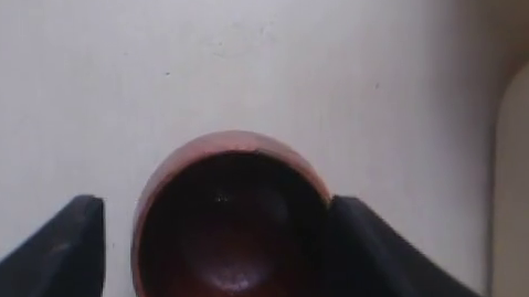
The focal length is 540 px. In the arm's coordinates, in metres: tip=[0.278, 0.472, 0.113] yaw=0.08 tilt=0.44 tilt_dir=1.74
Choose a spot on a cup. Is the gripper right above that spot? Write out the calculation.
Cup: at (233, 262)
Spot straight below the gripper: (226, 186)
Offset right in the picture ≈ 0.004 m
Offset up in the picture ≈ -0.030 m
Picture right, in the arm's axes = (cos(yaw), sin(yaw)) = (cos(0.08), sin(0.08)) = (0.997, 0.080)
Picture up, in the arm's axes = (-sin(yaw), cos(yaw)) = (-0.080, 0.997)
Move = offset right × picture right + offset up × picture up = 0.004 × (0.997, 0.080) + (-0.030) × (-0.080, 0.997) = (0.006, -0.030) m
Target = tip + move = (0.278, 0.472) + (0.006, -0.030) = (0.284, 0.442) m
Distance to move = √(0.006² + (-0.030)²) = 0.031 m
Lined up (within 0.02 m)? 0.031 ≥ 0.02, so no
